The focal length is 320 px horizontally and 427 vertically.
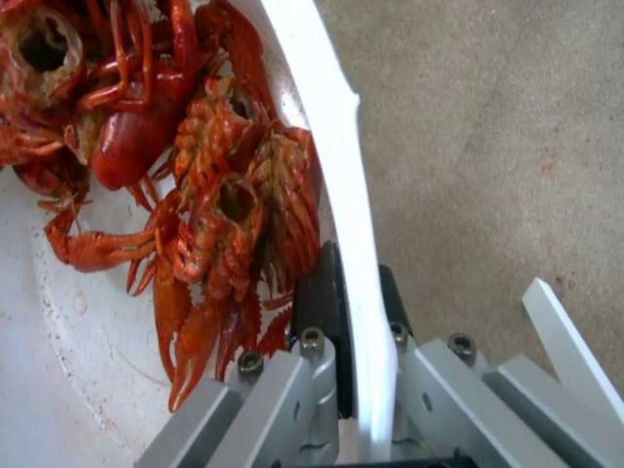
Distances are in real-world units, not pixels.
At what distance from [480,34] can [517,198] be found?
0.815 ft

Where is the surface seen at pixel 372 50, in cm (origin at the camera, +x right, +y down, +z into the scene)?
(12.3, -28.9, 66.2)

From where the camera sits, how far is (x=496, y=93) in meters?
0.611

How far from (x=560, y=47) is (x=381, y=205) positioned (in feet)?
1.255

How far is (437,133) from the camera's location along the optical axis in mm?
655

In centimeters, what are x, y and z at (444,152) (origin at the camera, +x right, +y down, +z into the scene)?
(27.2, -12.8, 65.7)

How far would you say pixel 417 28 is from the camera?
63.1 cm

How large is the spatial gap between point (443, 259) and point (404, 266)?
8.3cm

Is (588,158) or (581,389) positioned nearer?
(581,389)

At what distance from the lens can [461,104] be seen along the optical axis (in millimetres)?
632

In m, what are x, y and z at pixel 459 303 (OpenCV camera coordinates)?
(0.323, 0.112, 0.702)

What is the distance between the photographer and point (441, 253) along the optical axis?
2.268 feet

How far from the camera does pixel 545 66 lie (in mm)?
581

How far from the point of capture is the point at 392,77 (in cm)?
66.1

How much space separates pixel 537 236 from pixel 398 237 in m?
0.268

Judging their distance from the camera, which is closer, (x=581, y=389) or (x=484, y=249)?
(x=581, y=389)

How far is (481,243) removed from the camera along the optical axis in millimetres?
664

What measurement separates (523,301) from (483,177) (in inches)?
8.03

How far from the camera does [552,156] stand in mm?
601

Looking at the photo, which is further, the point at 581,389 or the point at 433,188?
the point at 433,188

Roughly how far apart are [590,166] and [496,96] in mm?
190
